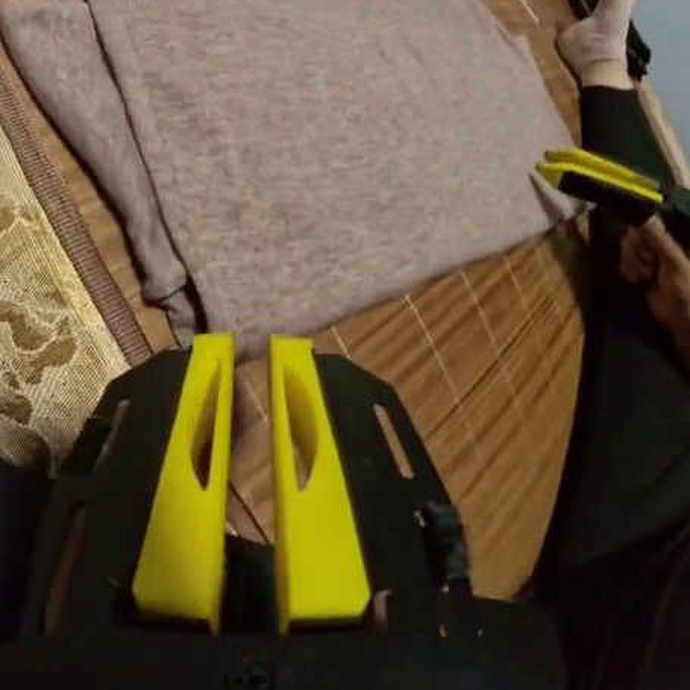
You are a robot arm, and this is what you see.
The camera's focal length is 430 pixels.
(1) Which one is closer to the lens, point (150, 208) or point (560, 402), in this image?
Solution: point (150, 208)
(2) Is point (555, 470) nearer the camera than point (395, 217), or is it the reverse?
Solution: point (395, 217)
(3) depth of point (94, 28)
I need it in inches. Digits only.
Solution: 7.5
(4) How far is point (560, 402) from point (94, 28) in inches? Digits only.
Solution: 21.2
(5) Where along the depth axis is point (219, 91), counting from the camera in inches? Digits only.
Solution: 9.3
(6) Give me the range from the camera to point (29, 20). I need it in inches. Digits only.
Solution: 6.5
